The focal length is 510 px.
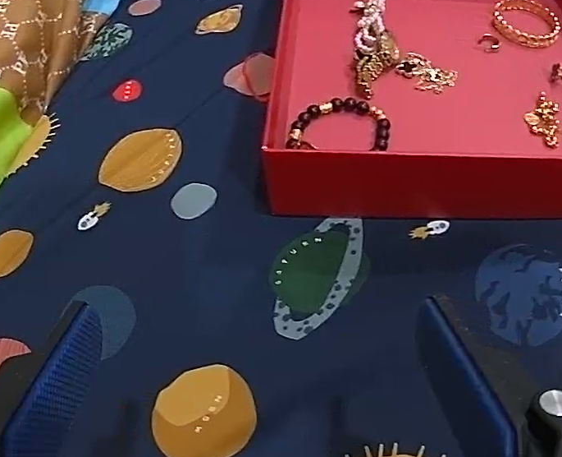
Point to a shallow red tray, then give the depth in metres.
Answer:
[477,192], 0.233 metres

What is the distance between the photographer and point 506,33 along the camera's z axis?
1.105 ft

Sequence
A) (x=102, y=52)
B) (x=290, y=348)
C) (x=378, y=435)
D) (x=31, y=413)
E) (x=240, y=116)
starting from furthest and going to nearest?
1. (x=102, y=52)
2. (x=240, y=116)
3. (x=290, y=348)
4. (x=378, y=435)
5. (x=31, y=413)

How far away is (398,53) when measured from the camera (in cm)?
32.2

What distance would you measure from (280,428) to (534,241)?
6.14 inches

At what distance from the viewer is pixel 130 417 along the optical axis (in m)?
0.205

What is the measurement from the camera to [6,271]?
251mm

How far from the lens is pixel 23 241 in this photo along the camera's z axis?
263 millimetres

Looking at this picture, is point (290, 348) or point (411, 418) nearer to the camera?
point (411, 418)

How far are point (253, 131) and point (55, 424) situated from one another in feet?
0.778

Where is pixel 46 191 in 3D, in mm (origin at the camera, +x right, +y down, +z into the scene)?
(-142, -20, 283)

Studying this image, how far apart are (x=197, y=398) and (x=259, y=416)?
0.093 ft

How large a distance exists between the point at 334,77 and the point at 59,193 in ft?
0.623

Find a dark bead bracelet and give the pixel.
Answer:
(341, 122)

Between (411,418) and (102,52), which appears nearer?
(411,418)

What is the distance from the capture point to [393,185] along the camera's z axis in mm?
232

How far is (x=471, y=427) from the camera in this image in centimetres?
8.6

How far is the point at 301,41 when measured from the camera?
34.5 centimetres

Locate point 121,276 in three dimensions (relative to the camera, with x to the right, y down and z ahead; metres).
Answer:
(-0.080, 0.025, 0.247)

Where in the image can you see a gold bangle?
(526, 20)
